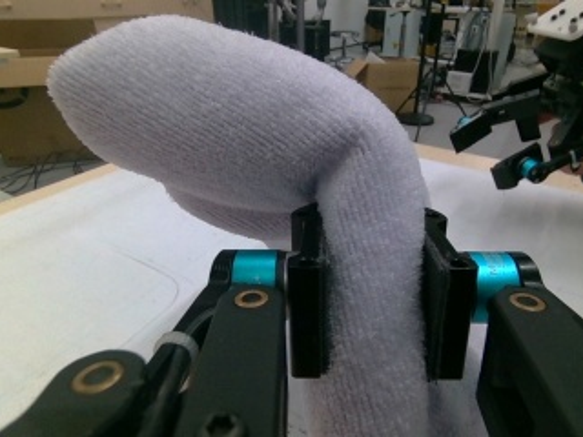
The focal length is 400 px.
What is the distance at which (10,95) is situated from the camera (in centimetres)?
194.2

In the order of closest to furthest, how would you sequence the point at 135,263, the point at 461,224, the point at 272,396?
the point at 272,396
the point at 135,263
the point at 461,224

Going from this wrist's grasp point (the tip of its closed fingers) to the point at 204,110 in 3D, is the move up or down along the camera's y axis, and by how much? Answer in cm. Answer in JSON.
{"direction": "up", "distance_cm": 3.0}

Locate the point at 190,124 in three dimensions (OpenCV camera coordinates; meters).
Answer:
(-0.021, -0.020, 0.086)

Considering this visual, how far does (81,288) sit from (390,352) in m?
0.271

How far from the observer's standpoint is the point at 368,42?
4.712 metres

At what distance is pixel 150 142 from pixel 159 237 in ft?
0.890

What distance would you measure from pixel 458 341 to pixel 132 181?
1.407ft

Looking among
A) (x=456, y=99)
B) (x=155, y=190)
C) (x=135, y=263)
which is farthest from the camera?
(x=456, y=99)

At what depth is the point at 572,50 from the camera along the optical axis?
0.950 feet

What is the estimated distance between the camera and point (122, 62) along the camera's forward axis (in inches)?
3.33

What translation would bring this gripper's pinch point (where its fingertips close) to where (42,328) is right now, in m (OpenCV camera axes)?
(-0.173, 0.061, 0.146)

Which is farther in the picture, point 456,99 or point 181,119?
point 456,99

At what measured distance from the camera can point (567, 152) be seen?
0.948ft

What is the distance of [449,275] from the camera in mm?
74

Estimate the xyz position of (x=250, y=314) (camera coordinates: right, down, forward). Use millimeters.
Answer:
(-7, 16, 67)

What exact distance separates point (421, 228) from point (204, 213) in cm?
6.0

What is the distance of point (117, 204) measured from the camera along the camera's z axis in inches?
15.65

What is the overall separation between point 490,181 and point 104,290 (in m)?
0.395

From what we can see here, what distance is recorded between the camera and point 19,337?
0.831 feet

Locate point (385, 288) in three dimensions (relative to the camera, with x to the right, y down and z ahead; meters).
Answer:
(0.020, 0.015, 0.081)

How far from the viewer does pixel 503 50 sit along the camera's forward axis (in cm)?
304.8

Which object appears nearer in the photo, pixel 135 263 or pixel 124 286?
pixel 124 286

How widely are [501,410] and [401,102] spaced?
2952 millimetres

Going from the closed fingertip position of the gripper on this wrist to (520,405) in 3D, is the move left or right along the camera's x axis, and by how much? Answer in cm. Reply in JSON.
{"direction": "right", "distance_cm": 2.0}

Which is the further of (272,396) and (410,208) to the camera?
(410,208)

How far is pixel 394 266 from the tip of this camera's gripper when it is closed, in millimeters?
30
